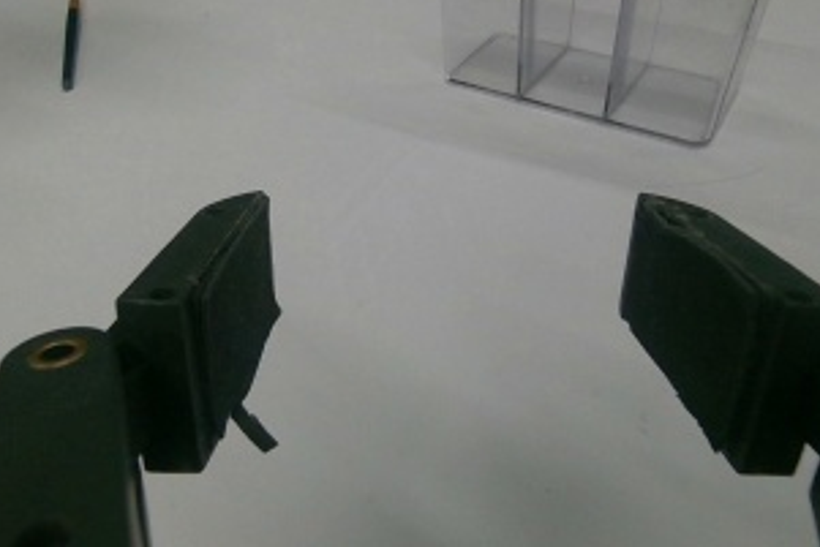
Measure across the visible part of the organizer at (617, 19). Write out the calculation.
Physical size ~ 12.6 cm
Edges: (445, 19), (758, 19)
Size in the image = 758 - 445 = 313 px
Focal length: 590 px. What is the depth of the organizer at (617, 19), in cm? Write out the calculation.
Depth = focal length * physical size / size in the image = 590 * 12.6 / 313 = 23.8 cm
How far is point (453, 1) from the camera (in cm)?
26.5
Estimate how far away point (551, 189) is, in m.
0.23
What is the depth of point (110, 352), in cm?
6.7
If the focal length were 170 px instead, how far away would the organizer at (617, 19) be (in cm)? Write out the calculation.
Depth = focal length * physical size / size in the image = 170 * 12.6 / 313 = 6.8 cm
